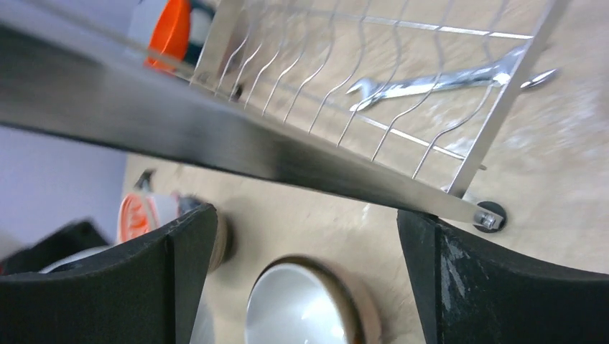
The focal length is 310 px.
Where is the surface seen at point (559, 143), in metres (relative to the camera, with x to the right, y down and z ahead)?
(0.169, -0.023, 0.208)

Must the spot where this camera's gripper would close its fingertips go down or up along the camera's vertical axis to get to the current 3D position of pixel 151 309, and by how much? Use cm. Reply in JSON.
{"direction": "down", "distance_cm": 2.3}

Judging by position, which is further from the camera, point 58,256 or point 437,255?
point 58,256

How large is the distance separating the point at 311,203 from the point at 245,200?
0.383 ft

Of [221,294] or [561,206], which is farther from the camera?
[221,294]

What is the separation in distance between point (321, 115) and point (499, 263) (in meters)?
0.296

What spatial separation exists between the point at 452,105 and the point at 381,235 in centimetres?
12.8

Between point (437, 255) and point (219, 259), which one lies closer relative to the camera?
point (437, 255)

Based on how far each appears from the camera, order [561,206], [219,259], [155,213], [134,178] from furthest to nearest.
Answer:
1. [134,178]
2. [219,259]
3. [155,213]
4. [561,206]

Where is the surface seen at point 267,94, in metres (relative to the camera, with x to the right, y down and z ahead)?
(-0.059, -0.113, 0.426)

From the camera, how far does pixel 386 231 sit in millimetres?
282

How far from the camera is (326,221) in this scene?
0.328 metres

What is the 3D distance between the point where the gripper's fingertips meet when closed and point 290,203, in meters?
0.218

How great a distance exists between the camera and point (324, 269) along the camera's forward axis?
9.43 inches

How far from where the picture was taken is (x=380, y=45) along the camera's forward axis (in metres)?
0.316

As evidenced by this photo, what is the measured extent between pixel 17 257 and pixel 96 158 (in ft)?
2.086

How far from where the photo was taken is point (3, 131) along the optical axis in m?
0.628

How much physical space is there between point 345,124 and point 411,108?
0.074 meters

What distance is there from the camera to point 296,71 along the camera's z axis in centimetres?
39.4

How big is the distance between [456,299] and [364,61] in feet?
0.931

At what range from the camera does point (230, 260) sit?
42.6 centimetres

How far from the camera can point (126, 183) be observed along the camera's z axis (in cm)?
73.1

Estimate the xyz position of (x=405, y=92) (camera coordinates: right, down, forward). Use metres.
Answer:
(0.088, -0.079, 0.289)

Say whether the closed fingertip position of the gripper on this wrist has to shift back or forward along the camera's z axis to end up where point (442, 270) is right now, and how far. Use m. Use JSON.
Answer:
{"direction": "back", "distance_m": 0.049}

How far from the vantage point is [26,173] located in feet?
2.126

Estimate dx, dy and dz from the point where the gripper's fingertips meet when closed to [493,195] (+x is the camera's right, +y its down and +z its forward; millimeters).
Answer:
(138, -2, 80)

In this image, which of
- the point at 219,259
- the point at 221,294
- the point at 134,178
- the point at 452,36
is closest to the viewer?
the point at 452,36
